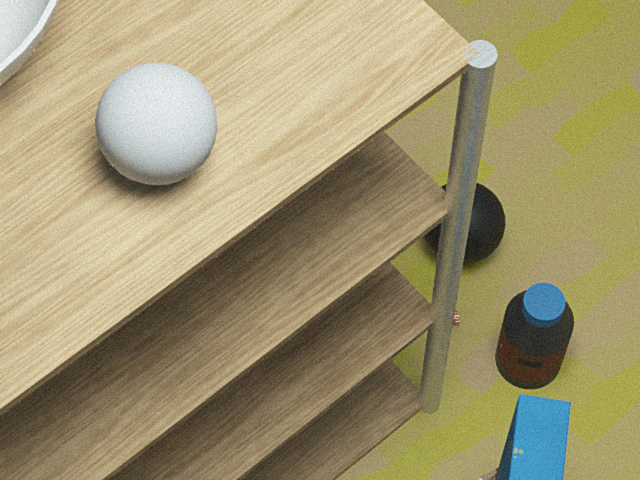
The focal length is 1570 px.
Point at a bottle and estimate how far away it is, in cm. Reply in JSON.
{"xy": [534, 337], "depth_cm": 113.7}
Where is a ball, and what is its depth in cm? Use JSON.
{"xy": [156, 123], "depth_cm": 70.1}
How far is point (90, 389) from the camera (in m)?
0.87
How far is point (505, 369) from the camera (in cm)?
119.7
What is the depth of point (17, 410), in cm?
86.2
